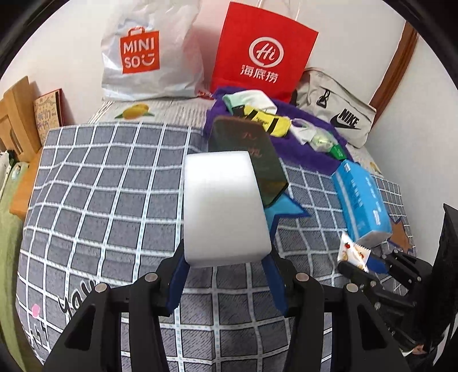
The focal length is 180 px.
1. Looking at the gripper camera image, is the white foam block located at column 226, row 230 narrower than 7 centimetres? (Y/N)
Y.
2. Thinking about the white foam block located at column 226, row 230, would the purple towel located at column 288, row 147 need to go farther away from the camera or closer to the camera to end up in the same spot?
Closer.
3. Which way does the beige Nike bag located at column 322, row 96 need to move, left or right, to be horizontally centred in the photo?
Left.
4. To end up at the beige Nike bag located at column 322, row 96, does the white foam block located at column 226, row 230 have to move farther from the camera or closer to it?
Farther.
